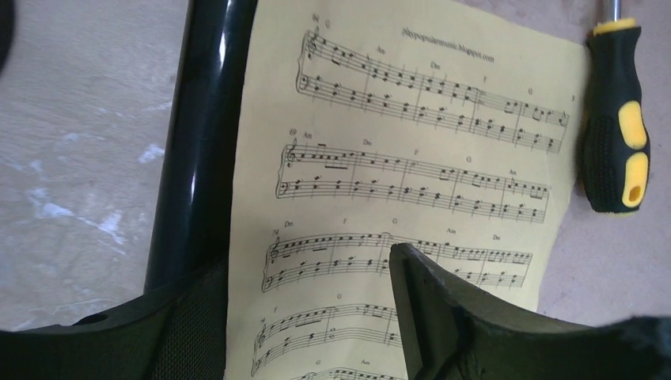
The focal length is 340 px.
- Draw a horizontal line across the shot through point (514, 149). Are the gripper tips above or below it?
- Below
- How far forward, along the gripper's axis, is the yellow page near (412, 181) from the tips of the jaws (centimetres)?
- 4.3 cm
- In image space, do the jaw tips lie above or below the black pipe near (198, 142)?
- Below
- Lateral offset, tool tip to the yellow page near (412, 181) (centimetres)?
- Right 4.5 cm
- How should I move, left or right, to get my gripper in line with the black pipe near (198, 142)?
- Left
